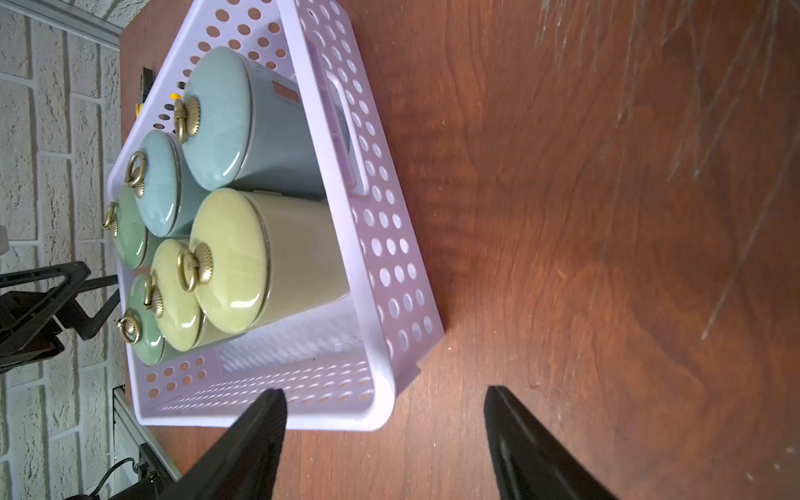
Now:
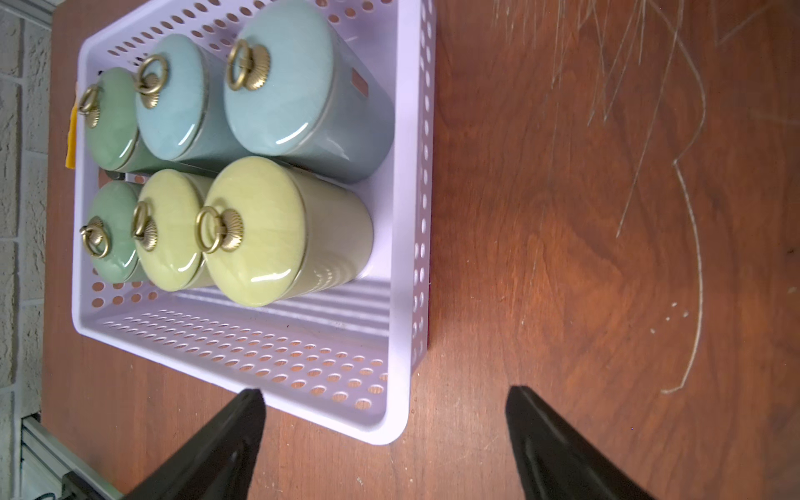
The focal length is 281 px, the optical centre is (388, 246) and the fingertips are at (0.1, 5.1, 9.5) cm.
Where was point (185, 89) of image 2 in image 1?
[160, 167]
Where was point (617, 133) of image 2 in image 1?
[715, 196]
